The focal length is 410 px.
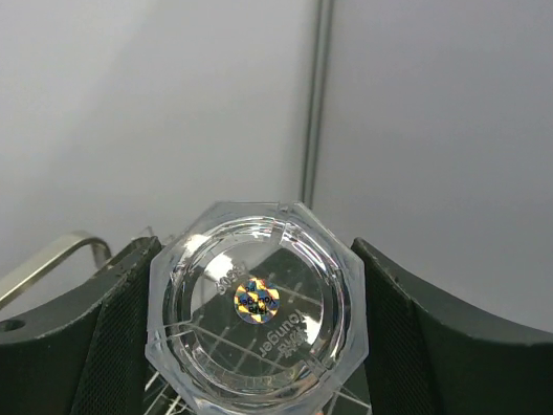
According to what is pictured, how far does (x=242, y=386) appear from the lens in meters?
0.117

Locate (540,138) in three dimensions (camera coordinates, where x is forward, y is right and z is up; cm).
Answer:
(63.0, 40.4, 10.5)

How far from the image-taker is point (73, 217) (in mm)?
557

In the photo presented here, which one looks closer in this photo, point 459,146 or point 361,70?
point 459,146

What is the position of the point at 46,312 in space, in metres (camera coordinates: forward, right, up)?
(0.082, -0.046, -0.021)

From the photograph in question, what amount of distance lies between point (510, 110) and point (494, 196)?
152 mm

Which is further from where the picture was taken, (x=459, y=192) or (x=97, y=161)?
(x=459, y=192)

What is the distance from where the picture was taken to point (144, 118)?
580mm

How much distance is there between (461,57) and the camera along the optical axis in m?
0.652

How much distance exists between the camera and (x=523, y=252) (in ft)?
2.380

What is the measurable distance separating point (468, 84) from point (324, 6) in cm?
29.8

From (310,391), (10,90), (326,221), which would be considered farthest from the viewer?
(326,221)

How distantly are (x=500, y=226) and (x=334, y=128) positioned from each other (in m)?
0.370

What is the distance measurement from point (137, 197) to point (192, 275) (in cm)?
54.9

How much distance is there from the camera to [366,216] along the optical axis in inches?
36.52

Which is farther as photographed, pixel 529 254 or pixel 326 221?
pixel 326 221

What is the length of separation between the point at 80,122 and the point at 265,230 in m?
0.472

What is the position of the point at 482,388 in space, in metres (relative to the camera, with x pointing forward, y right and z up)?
(0.059, 0.029, -0.026)

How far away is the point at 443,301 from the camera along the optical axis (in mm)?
91

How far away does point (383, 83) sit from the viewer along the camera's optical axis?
760 millimetres

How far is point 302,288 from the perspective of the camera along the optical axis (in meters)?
0.121

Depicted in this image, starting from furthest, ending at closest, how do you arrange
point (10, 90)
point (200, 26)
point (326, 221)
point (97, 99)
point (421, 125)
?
point (326, 221) → point (421, 125) → point (200, 26) → point (97, 99) → point (10, 90)
